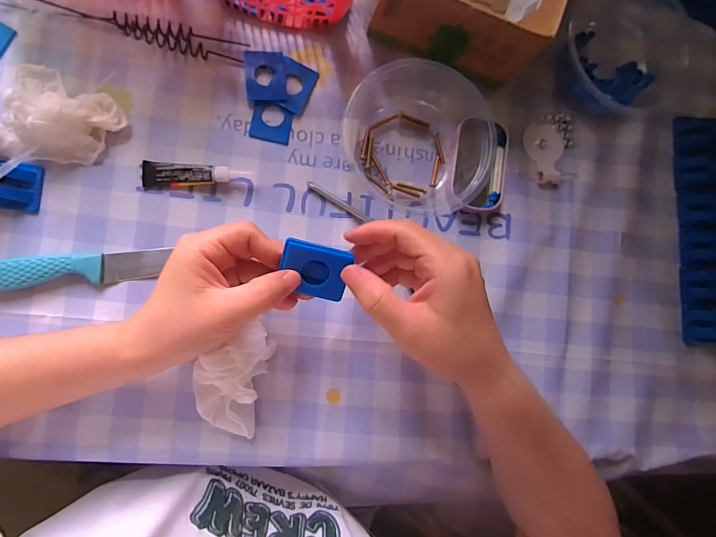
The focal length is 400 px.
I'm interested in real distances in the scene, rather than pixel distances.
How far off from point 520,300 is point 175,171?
0.30 metres

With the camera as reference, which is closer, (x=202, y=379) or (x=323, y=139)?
(x=202, y=379)

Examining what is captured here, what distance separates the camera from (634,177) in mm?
396

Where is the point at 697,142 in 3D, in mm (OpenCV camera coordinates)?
(309, -116, 407)

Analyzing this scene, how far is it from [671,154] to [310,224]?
13.75 inches

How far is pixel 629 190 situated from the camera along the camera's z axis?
1.285ft

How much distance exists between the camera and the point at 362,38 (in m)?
0.34

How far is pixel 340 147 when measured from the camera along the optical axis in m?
0.33

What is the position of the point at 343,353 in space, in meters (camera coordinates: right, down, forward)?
(-0.013, 0.067, 0.317)

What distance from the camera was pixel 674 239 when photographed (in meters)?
0.40

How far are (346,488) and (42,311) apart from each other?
0.948ft

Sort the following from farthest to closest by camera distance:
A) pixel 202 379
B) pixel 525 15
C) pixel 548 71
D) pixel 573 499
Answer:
1. pixel 548 71
2. pixel 525 15
3. pixel 573 499
4. pixel 202 379

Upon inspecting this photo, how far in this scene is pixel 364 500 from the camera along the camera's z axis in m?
0.37

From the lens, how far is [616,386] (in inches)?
14.71

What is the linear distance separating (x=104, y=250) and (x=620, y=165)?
1.466ft

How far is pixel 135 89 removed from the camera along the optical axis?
0.967ft

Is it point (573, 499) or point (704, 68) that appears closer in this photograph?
point (573, 499)

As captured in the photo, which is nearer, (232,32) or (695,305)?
(232,32)

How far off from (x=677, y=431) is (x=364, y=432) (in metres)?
0.28

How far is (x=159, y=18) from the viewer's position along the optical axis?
299mm

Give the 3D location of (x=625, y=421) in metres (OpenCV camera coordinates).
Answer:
(0.227, 0.132, 0.373)

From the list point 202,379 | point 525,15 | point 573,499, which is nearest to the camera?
point 202,379

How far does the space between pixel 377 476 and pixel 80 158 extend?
1.159ft
